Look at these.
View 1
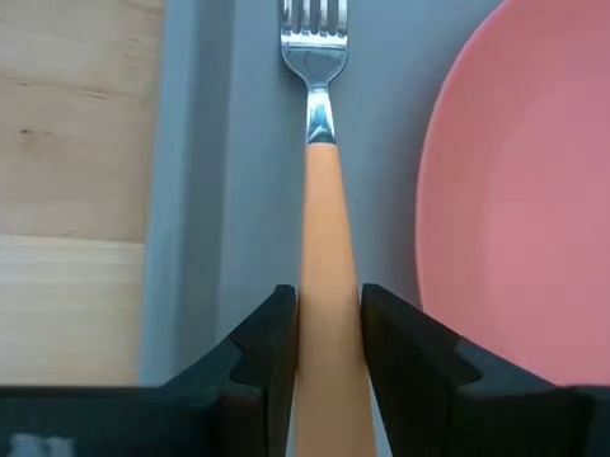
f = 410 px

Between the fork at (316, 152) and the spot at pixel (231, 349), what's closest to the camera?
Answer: spot at pixel (231, 349)
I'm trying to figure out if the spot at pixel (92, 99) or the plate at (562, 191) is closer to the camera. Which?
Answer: spot at pixel (92, 99)
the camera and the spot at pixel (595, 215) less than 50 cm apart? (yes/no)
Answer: yes
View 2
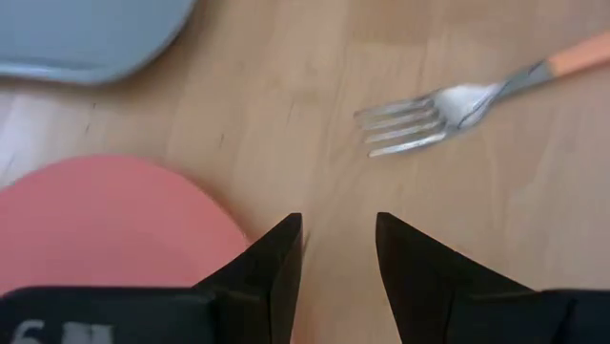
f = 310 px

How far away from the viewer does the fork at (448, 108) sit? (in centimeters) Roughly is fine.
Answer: 16
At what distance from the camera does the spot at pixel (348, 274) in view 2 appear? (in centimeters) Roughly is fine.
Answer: 16
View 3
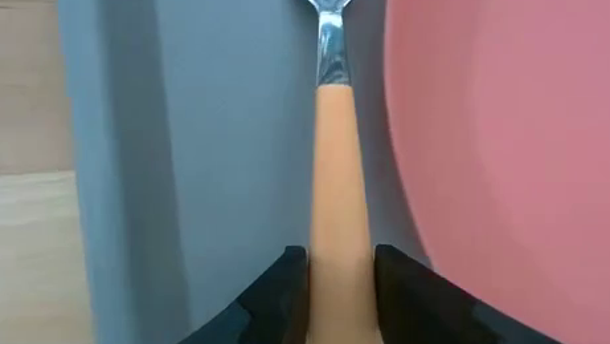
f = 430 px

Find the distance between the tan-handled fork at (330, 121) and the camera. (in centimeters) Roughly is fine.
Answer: 11
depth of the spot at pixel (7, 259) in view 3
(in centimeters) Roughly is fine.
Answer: 11
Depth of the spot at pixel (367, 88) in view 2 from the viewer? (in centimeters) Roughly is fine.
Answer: 17
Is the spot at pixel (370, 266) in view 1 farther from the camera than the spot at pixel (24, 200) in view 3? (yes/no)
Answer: yes
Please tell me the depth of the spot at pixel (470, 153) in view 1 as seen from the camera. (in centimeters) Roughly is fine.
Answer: 16
